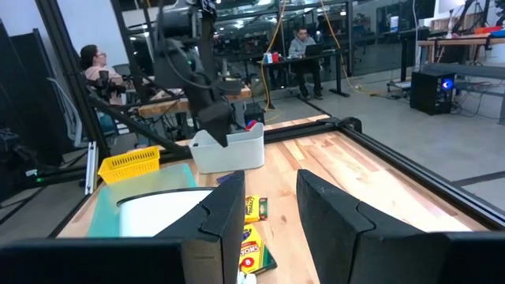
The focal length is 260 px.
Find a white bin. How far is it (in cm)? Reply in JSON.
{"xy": [216, 158], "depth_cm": 65.8}
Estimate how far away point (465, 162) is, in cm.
202.3
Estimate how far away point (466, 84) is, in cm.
294.5
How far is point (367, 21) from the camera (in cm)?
454.5
